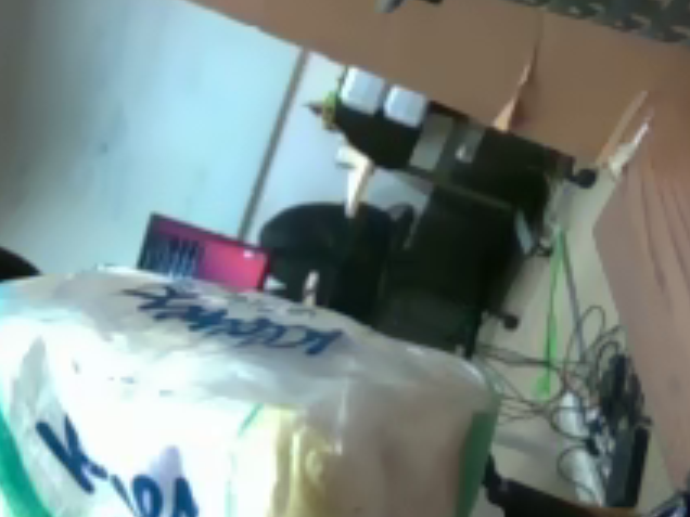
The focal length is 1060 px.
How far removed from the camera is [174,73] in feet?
15.416

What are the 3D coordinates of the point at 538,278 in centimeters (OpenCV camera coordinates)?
(80.4, 8.9, 441.1)

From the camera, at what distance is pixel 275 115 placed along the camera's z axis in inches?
189.16

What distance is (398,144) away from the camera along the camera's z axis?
1.558 meters

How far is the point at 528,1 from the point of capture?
49.4cm

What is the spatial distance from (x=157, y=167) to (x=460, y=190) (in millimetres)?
1373

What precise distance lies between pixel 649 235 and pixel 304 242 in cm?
363.3

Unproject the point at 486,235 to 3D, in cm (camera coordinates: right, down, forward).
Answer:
(61.2, -8.9, 460.9)

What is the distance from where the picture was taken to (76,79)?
15.335ft

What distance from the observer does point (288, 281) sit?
170.94 inches

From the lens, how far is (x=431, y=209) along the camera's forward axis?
457.3 centimetres

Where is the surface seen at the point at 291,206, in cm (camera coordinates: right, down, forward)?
(-24.0, -22.3, 478.1)

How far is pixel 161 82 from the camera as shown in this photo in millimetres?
4709

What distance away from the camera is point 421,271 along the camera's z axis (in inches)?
178.66
